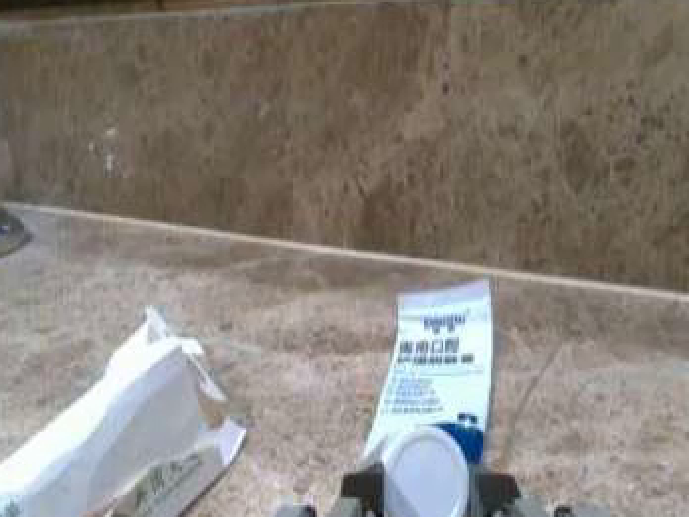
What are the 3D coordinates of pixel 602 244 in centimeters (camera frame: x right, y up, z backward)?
(14.2, 0.5, -34.4)

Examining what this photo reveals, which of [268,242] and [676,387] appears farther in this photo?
[268,242]

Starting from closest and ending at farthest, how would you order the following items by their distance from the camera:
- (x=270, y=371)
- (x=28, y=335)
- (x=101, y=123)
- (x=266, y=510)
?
(x=266, y=510) → (x=270, y=371) → (x=28, y=335) → (x=101, y=123)

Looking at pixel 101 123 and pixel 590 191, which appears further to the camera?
pixel 101 123

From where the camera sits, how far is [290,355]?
0.344 meters

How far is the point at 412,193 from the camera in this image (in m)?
0.399

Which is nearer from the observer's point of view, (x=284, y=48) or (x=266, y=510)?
(x=266, y=510)

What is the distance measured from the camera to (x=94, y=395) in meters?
0.247

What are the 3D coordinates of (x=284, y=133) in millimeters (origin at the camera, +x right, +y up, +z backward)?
(-39, 62, -439)

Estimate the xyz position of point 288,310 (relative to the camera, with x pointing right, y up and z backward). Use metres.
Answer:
(-0.032, -0.023, -0.385)

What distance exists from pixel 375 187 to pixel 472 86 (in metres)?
0.081

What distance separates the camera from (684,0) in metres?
0.299

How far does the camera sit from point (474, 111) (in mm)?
366

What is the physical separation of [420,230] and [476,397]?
13.5 centimetres

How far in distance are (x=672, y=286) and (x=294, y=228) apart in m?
0.244

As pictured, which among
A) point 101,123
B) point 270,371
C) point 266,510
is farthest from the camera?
point 101,123

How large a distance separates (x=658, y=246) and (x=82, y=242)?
413 millimetres

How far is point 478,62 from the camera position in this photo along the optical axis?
1.176 ft

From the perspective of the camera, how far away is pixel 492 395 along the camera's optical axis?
0.291 m

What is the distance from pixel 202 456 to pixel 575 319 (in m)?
0.193

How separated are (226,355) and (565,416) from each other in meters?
0.179

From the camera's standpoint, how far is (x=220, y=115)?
46.4 centimetres

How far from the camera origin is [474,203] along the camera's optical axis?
378 millimetres
